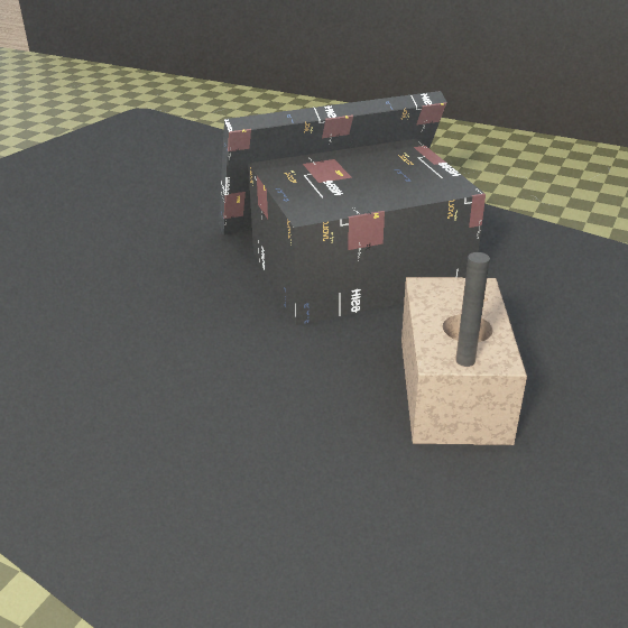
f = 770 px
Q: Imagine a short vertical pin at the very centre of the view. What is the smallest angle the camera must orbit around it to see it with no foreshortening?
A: around 34°
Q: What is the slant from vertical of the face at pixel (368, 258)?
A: around 0°
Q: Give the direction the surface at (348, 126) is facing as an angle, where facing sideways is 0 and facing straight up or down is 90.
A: around 25°
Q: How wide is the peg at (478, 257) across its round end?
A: around 0.8 centimeters
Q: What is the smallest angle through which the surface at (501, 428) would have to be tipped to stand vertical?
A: around 0°
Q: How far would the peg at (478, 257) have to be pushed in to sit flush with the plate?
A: around 4.9 centimeters
